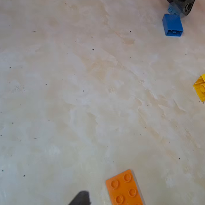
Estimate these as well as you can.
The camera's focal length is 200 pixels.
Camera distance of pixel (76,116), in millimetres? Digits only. 281
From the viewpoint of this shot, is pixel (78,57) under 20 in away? Yep
